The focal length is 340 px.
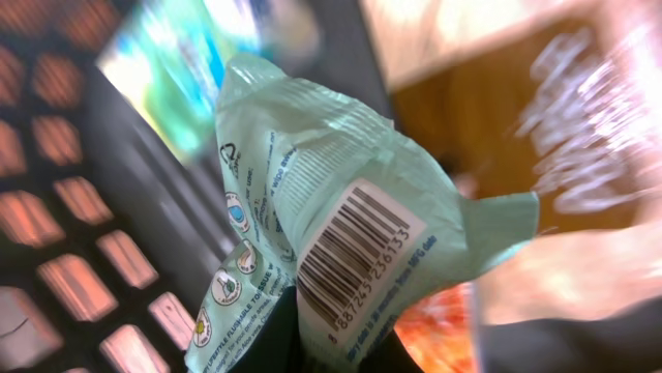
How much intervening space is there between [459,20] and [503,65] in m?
0.020

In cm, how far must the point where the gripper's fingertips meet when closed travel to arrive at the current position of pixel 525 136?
8.0

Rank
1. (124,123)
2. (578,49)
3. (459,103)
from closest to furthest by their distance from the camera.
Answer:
(578,49) < (459,103) < (124,123)

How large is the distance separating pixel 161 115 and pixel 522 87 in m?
0.125

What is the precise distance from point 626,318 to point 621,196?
0.057m

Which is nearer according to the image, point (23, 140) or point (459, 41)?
point (459, 41)

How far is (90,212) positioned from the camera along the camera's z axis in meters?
0.143

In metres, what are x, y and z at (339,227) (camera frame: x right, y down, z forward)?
(0.001, 0.008, 0.067)

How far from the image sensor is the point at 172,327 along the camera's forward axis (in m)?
0.146

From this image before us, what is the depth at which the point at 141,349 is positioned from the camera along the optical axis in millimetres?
131

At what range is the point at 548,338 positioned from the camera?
0.462 feet

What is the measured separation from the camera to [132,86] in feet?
0.416

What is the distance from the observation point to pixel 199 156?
0.157 metres

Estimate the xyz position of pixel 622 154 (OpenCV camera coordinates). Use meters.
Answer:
(0.084, -0.010, 0.097)

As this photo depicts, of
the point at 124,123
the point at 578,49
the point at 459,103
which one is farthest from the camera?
the point at 124,123

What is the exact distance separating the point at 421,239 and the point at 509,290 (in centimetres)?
9.7

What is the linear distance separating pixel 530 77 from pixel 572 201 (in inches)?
1.66

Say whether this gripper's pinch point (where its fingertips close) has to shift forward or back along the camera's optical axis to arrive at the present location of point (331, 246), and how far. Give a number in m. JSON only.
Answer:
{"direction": "back", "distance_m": 0.028}

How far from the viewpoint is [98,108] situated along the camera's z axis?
150 mm

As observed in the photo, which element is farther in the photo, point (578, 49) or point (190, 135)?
point (190, 135)

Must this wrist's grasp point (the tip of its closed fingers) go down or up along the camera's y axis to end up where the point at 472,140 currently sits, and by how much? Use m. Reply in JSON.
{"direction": "up", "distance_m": 0.050}

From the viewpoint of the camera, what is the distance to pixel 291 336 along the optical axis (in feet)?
0.201

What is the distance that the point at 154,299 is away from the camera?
0.146 metres

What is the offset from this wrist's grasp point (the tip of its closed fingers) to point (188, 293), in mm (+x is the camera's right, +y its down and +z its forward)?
(-68, 17, 66)

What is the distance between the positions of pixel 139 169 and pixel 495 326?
0.180 m

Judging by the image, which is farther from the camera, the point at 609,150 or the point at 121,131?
the point at 121,131

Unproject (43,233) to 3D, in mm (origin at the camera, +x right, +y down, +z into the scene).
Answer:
(-109, 17, 125)
